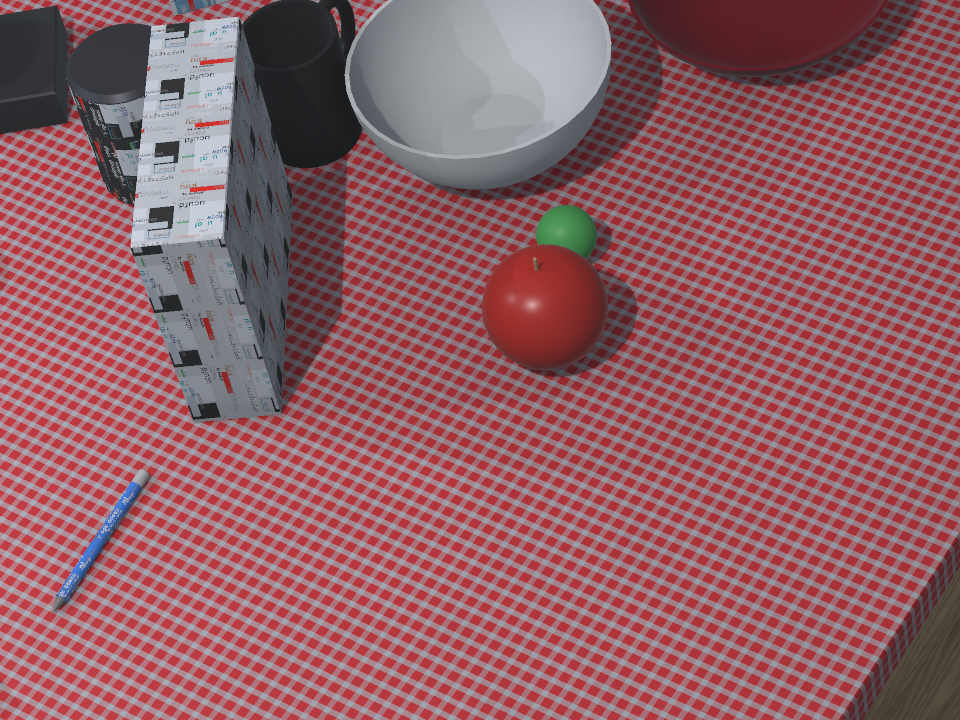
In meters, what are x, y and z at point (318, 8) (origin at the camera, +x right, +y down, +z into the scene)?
(-0.108, -0.236, 2.115)

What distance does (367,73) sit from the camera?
6.986 feet

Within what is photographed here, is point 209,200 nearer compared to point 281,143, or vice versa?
point 209,200

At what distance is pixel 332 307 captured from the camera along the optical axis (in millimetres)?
2071

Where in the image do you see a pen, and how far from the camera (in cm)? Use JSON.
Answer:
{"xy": [101, 538], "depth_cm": 197.0}

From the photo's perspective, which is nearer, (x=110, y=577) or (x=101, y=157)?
(x=110, y=577)

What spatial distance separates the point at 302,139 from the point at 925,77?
0.422 meters

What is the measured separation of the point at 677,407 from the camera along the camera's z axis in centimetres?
197.5

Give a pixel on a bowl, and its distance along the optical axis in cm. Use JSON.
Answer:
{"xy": [479, 85], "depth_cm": 217.0}

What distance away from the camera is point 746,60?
84.60 inches

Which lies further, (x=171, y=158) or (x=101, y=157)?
(x=101, y=157)

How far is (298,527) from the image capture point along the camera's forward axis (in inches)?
77.23

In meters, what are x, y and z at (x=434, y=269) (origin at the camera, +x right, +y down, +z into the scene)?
(-0.030, -0.060, 2.079)

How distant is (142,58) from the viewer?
208.7 cm

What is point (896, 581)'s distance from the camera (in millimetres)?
1868

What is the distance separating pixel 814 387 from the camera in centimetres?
196.9

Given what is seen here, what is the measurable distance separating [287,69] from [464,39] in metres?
0.149

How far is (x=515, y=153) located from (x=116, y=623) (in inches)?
15.64

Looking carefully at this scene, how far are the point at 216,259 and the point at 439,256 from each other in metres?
0.226
